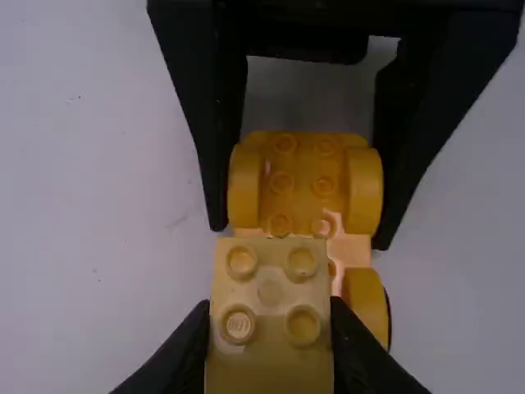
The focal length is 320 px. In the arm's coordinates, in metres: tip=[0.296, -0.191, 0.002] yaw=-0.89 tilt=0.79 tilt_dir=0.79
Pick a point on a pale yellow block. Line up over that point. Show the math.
Pale yellow block: at (269, 291)
Spot straight below the gripper: (271, 316)
Error right in the picture ~ 0.001 m
Error up in the picture ~ 0.007 m
Picture right, in the arm's axes = (cos(yaw), sin(yaw)) = (cos(-0.89), sin(-0.89)) = (0.629, -0.777)
Picture up, in the arm's axes = (-sin(yaw), cos(yaw)) = (0.777, 0.629)
Move = error right * picture right + error up * picture up = 0.001 * (0.629, -0.777) + 0.007 * (0.777, 0.629) = (0.006, 0.004) m
New position = tip + move = (0.296, -0.191) + (0.006, 0.004) = (0.302, -0.187) m
Length of the move = sqrt(0.006**2 + 0.004**2) = 0.007 m
Lined up before the move (within 0.02 m)? 0.007 < 0.02, so yes
